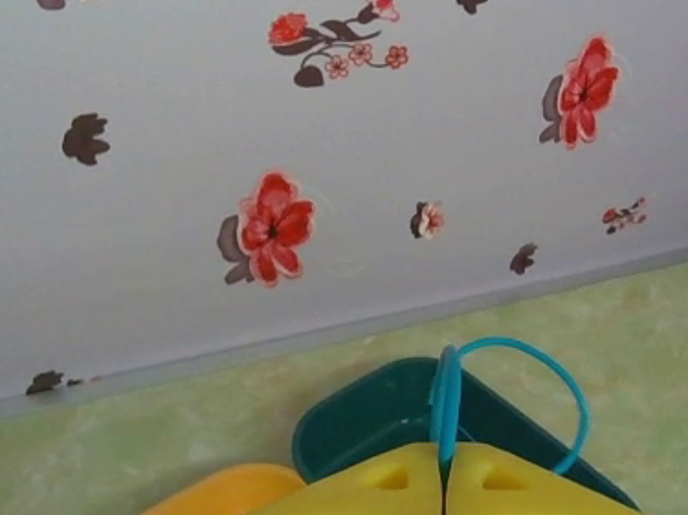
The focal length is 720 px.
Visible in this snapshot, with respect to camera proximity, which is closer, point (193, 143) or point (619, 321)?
point (193, 143)

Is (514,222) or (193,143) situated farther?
(514,222)

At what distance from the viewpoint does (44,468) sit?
1.926 ft

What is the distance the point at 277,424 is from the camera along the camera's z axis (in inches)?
24.63

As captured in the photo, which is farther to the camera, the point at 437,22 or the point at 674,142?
the point at 674,142

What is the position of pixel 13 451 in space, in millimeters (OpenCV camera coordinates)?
(-252, 149, 599)

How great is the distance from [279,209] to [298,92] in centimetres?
11.1

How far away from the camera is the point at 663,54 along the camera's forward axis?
0.70 m

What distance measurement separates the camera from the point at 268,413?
0.64 m

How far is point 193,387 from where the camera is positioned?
0.66 meters

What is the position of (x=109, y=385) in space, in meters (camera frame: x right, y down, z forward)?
(-0.205, 0.112, 0.675)

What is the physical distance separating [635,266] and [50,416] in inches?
25.22

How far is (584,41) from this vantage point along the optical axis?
657 mm

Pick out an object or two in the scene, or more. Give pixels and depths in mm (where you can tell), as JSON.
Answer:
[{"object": "blue-teal cable", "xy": [441, 400]}, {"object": "teal bin", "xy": [384, 424], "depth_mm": 606}]

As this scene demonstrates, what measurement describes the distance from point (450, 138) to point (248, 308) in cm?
24.9

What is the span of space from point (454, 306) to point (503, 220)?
0.11 m

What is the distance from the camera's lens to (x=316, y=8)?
0.56 meters

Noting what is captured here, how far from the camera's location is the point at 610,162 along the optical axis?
2.481 feet
